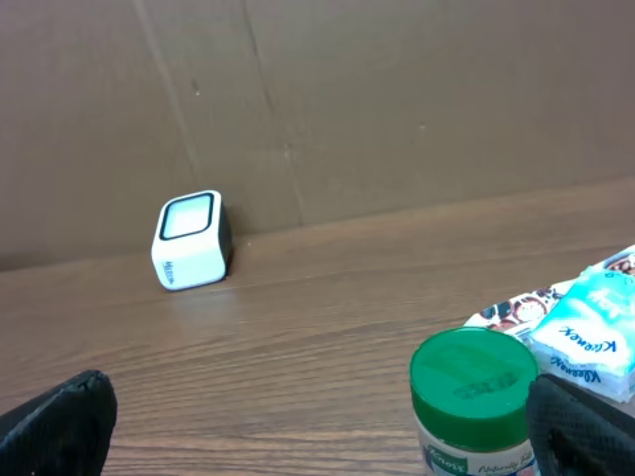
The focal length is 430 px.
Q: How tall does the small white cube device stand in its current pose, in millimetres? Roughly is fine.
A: Approx. 85 mm.
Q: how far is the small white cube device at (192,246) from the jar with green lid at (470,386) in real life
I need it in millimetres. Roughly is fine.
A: Approx. 402 mm.
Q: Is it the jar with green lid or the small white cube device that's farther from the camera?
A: The small white cube device.
